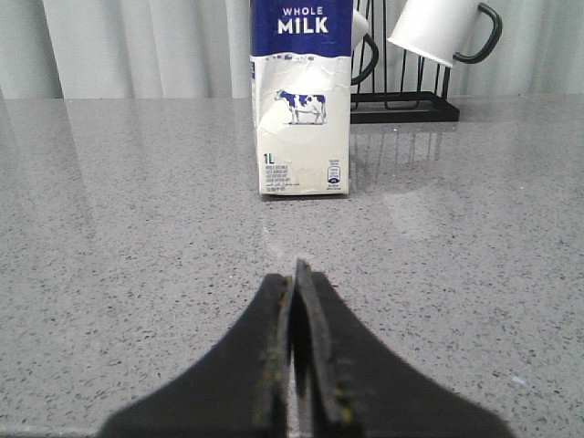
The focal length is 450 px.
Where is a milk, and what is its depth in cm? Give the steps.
Location: (301, 38)
Edges: (252, 97), (349, 97)
Size in pixels = 349 - 252 = 97 px
Real size ~ 7.3 cm
Distance = focal length * real size / size in pixels = 450 * 7.3 / 97 = 33.9 cm
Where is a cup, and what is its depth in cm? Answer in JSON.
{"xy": [432, 29], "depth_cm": 51.6}
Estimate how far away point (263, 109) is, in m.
0.340
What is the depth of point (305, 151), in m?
0.351
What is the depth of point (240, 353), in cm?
7.6
